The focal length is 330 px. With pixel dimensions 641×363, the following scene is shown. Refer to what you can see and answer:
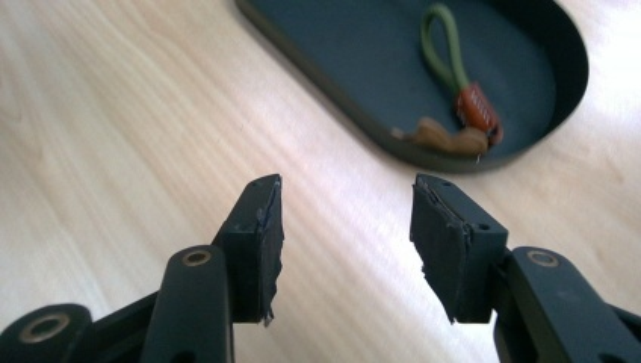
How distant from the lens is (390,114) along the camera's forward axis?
0.230 m

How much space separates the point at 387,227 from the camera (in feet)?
0.675

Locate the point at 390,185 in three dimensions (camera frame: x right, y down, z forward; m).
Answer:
(0.046, 0.003, 0.215)

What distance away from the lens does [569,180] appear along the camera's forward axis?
20.9 cm

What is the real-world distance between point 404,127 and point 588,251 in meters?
0.133

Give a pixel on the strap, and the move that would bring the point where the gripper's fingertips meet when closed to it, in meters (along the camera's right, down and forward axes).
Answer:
[463, 106], offset (0.089, -0.057, 0.111)

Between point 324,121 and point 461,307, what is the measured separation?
0.176 metres

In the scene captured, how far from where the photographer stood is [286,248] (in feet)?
0.673

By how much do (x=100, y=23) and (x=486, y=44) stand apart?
311 mm

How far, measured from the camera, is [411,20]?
255 mm

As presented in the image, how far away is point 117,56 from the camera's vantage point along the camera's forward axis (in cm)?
26.2

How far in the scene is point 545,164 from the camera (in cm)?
21.3

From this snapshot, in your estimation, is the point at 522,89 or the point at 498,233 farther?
the point at 522,89

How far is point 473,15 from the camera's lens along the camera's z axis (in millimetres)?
252

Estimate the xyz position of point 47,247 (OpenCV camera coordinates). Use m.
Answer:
(-0.179, 0.044, 0.214)

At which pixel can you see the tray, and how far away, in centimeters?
(356, 53), 24.9 centimeters

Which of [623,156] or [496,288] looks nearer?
[496,288]

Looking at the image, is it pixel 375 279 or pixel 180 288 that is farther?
pixel 375 279

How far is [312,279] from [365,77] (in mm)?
147
